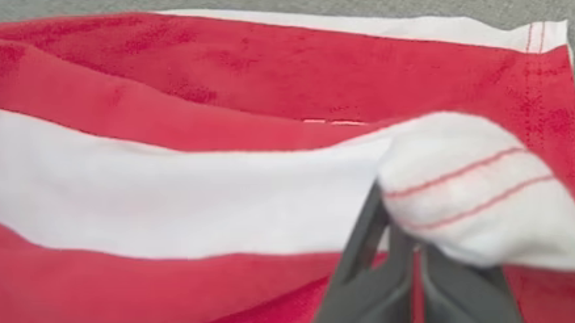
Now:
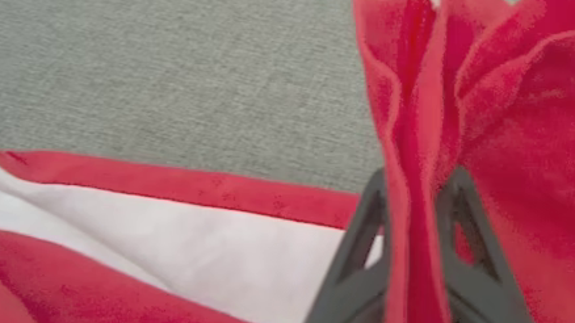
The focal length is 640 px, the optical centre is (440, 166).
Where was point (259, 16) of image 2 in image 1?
out of view
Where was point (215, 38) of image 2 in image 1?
out of view
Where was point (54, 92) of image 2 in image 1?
[244, 10]
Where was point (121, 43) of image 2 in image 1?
out of view
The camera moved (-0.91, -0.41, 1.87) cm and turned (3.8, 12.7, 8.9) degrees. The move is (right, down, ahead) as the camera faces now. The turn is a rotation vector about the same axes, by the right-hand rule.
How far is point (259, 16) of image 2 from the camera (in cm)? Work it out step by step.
In image 1: out of view, so can't triangulate
Estimated depth ~ 27.9 cm
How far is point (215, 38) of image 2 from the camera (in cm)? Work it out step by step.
In image 1: out of view, so can't triangulate
Estimated depth ~ 26.7 cm
